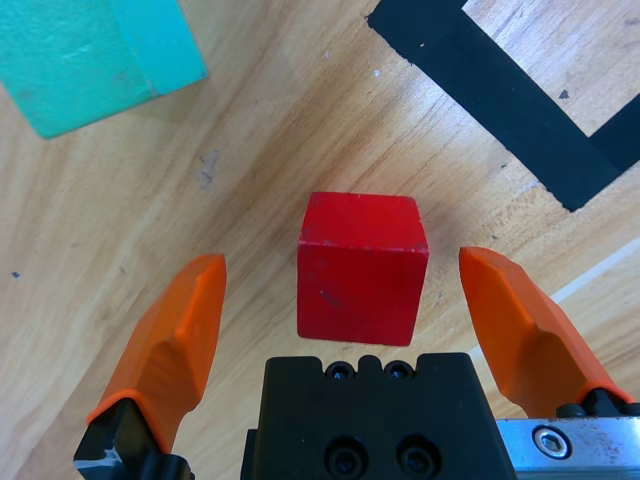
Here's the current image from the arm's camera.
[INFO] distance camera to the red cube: 12.1cm
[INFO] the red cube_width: 3.9cm
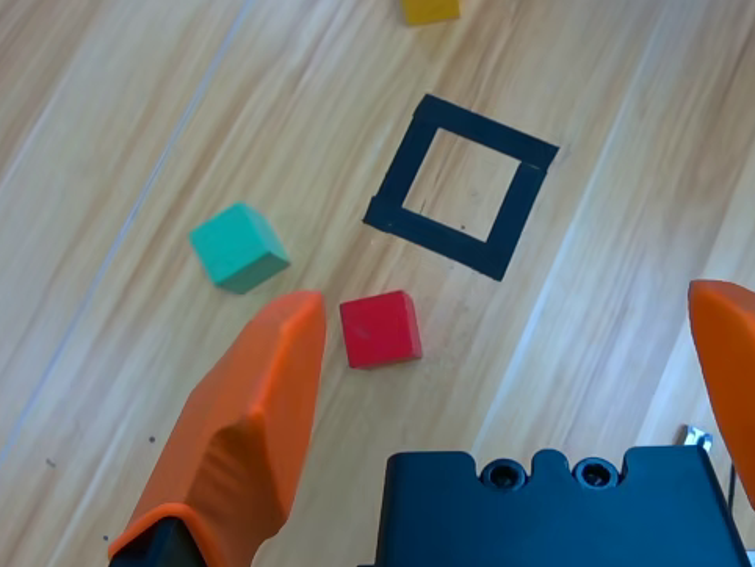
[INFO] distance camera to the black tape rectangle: 42.3cm
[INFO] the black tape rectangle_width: 10.1cm
